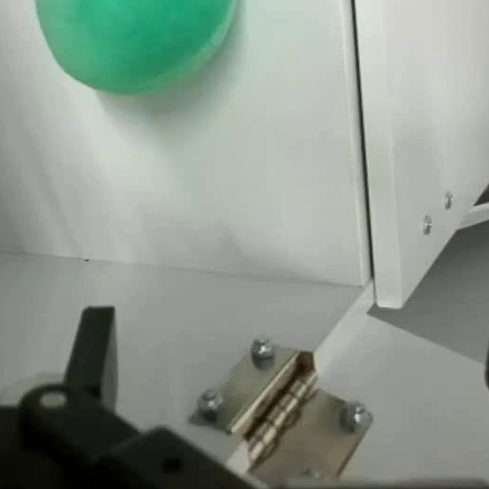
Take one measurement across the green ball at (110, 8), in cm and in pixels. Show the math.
Actual size ≈ 6.5 cm
Opposite edges: (36, 8), (237, 8)
Size in the image = 237 − 36 = 201 px
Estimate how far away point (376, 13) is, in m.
0.218
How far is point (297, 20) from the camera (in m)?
0.226
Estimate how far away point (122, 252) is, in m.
0.307
